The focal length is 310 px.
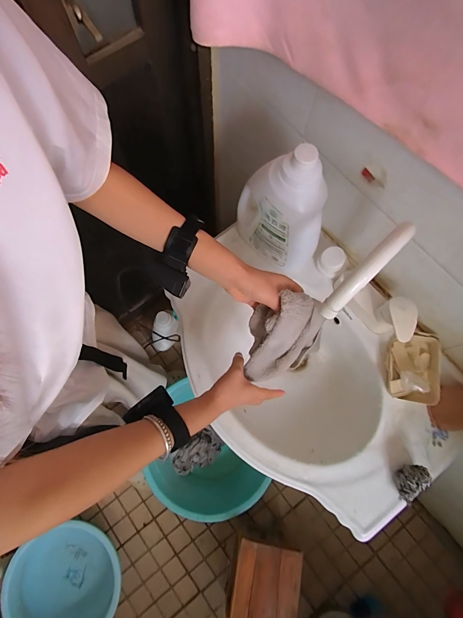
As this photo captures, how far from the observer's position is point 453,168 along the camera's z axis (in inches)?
14.76

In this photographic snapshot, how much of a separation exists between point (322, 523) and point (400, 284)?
98.2 centimetres

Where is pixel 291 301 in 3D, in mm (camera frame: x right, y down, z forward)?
(78, -9, 412)

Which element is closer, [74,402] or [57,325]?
[57,325]

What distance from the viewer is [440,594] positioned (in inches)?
44.07

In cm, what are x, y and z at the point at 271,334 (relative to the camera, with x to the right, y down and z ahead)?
(5.3, 3.5, 42.4)

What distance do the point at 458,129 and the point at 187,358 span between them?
1.654 ft

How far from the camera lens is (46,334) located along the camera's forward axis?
30.1 centimetres

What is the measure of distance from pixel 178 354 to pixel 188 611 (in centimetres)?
92.9

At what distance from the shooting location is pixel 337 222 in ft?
2.10

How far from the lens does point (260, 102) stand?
61.0cm

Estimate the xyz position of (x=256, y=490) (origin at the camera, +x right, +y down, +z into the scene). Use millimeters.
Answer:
(86, 642, 1088)

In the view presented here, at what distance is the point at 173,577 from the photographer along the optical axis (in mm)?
1114

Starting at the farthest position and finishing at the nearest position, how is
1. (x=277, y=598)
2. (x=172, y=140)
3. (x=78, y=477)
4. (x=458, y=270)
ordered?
(x=277, y=598) → (x=172, y=140) → (x=458, y=270) → (x=78, y=477)

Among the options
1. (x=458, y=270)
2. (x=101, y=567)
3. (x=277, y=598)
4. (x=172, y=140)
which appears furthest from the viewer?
(x=101, y=567)

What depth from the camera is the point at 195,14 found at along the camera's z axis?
424mm

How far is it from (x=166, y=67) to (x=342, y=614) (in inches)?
67.47

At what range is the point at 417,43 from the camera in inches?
13.09

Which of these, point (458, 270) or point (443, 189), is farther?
point (458, 270)

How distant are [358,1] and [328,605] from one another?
5.198 feet

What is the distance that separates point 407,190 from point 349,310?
9.34 inches

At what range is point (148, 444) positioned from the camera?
34.6 cm

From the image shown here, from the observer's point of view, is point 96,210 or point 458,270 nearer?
point 96,210
